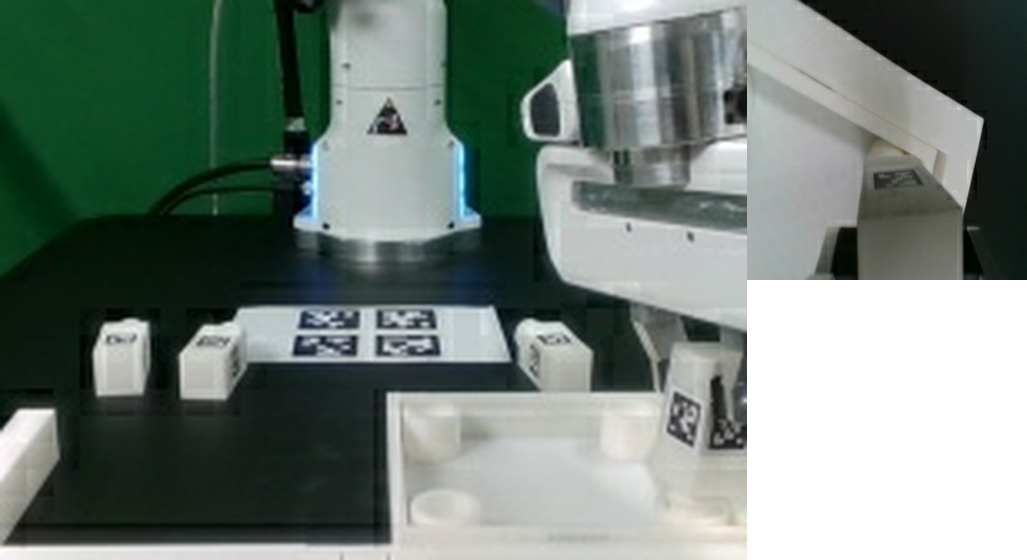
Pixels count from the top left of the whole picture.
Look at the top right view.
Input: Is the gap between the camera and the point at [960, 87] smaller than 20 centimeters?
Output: yes
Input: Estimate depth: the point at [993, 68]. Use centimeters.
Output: It's roughly 15.6 centimeters from the lens.
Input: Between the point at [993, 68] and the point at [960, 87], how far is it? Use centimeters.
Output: My estimate is 2.8 centimeters.
